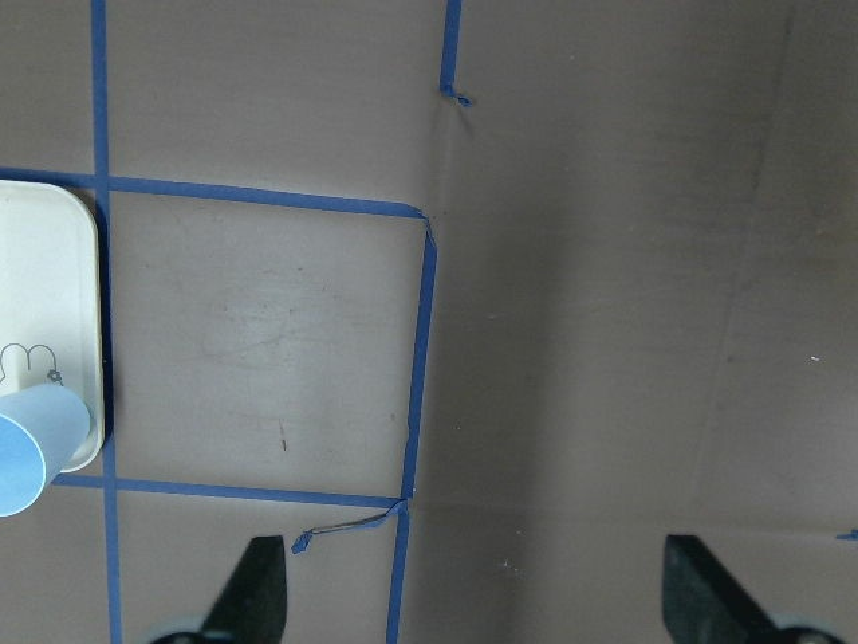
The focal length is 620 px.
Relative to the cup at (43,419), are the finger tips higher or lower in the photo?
lower

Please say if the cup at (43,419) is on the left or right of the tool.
left

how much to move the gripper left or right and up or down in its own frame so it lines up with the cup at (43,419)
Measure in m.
left 0.28 metres, down 0.04 metres

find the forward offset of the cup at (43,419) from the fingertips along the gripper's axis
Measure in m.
0.26 metres

